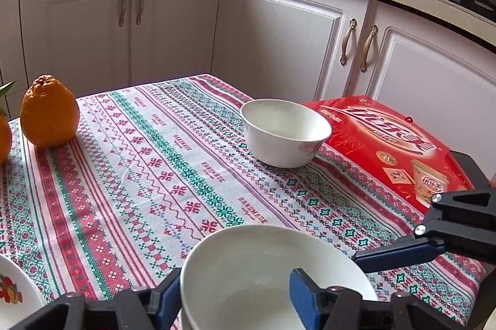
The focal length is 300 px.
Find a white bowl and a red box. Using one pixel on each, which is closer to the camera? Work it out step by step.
White bowl: at (283, 143), depth: about 31.1 cm
Red box: at (384, 142), depth: about 48.9 cm
Compare the depths: 31.1 < 48.9
Closer: white bowl
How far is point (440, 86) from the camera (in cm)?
58.6
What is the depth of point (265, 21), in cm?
89.3
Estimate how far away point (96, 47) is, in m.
0.826
